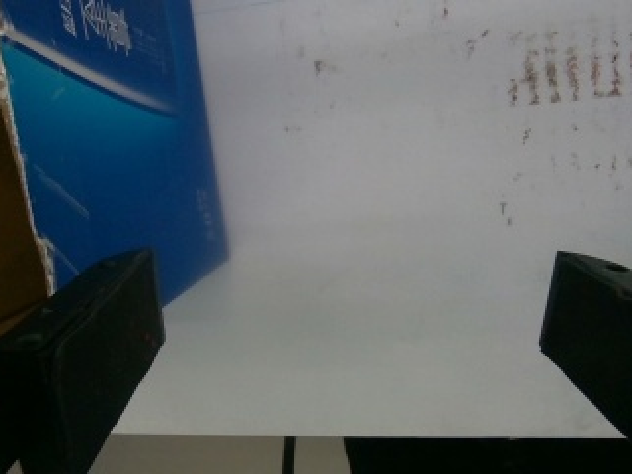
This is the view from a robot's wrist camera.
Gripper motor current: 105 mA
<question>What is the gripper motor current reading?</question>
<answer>The gripper motor current is 105 mA.</answer>
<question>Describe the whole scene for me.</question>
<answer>The camera looks down at a pale surface with dark smudges and marks towards the upper right. A printed item with a torn-looking brown edge beside it sits at the left. Two gripper fingers show at the lower left and right, and the edge of the surface runs along the bottom.</answer>
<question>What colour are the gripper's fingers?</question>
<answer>The gripper's fingers are black.</answer>
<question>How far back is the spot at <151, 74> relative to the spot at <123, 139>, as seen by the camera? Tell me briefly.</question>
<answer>Around 2.8 cm, I think.</answer>
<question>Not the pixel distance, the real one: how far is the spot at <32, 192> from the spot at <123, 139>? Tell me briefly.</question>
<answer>Around 5.8 cm.</answer>
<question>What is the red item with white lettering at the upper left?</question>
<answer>It's blue, not red; it looks like printed packaging or a cover.</answer>
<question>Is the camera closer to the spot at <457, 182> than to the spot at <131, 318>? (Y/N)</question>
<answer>N</answer>
